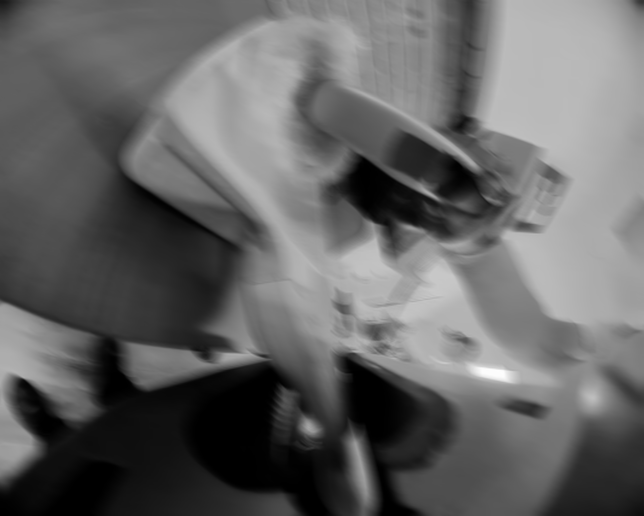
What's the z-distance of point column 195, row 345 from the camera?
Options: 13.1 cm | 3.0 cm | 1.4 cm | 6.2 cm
6.2 cm
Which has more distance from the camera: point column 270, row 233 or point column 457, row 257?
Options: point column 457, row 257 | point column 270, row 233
point column 457, row 257
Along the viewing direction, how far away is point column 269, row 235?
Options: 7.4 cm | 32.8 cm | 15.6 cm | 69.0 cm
7.4 cm
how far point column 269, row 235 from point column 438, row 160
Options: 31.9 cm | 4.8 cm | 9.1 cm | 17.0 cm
9.1 cm
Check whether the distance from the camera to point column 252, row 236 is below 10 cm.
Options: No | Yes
Yes
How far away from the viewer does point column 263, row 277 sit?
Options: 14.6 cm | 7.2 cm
7.2 cm
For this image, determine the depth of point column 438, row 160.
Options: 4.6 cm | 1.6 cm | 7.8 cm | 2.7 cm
7.8 cm
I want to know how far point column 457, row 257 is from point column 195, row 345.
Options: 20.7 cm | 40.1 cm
20.7 cm
